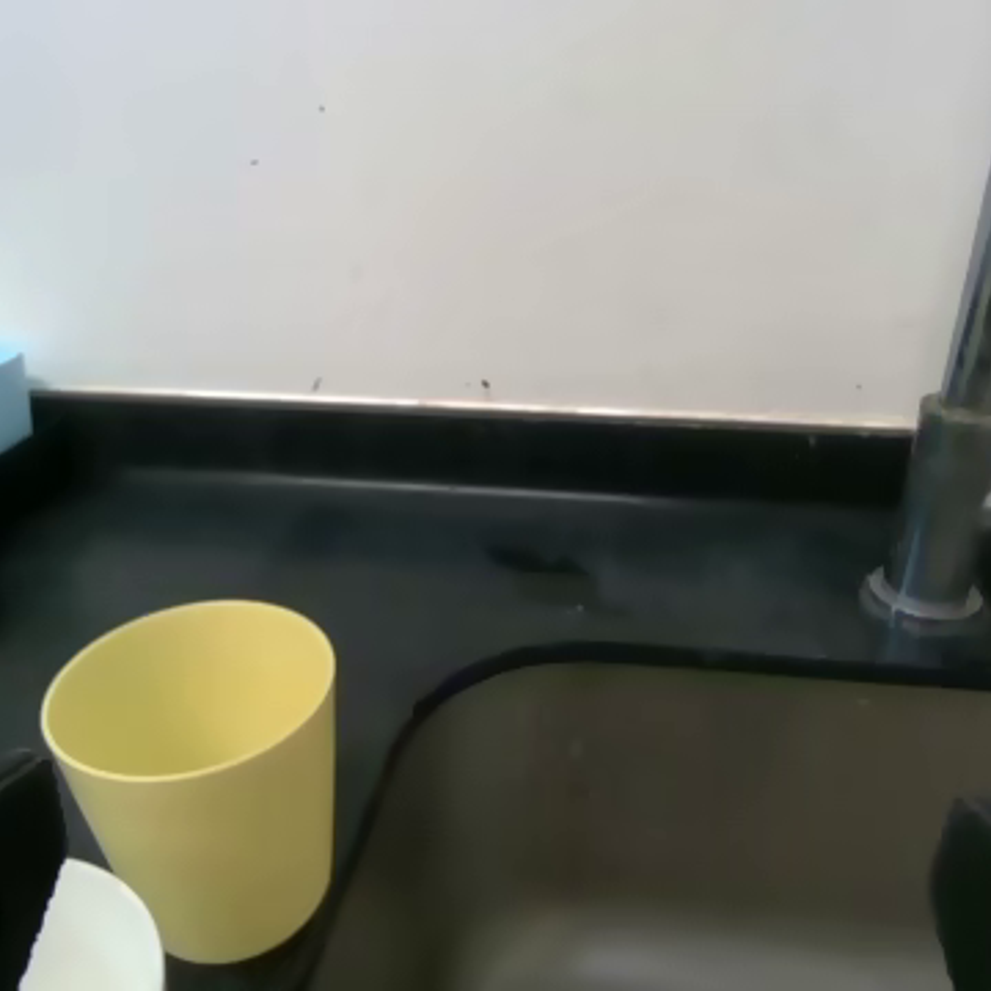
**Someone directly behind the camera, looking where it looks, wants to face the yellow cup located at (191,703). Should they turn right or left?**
left

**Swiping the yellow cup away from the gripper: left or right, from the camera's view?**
left

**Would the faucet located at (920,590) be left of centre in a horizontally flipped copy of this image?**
yes

